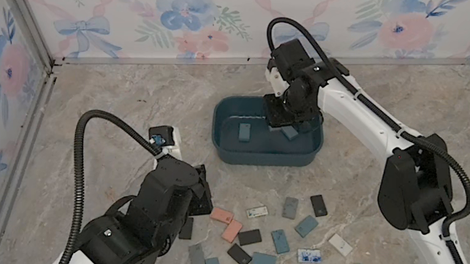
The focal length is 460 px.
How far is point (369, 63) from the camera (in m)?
1.234
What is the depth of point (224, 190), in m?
0.985
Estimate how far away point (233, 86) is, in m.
1.174
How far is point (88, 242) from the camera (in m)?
0.535
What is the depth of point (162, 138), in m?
0.665
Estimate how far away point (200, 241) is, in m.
0.917
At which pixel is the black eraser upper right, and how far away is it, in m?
(317, 203), 0.965 m
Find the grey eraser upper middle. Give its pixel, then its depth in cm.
(290, 211), 95.0 cm
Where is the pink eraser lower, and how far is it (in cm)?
(231, 232), 92.2 cm
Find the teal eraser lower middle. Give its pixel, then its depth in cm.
(269, 261), 89.2 cm
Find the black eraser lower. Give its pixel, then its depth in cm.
(237, 253), 89.9 cm
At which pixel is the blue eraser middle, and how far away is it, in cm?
(282, 245), 90.4 cm
